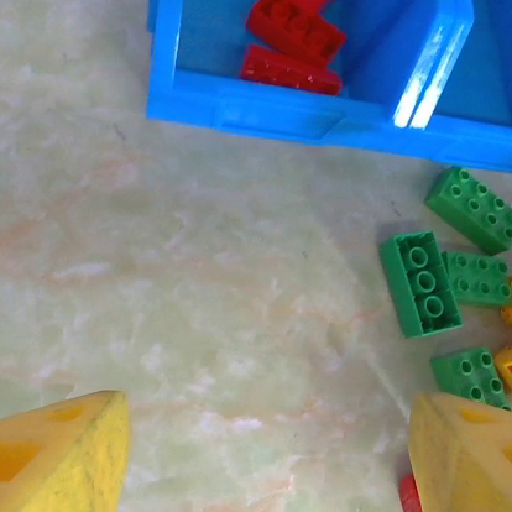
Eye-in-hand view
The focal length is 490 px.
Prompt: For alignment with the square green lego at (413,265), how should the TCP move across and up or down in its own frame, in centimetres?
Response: 9 right; 9 down

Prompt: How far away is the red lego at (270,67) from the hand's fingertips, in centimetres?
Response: 25

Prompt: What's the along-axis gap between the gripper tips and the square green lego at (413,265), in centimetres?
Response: 19

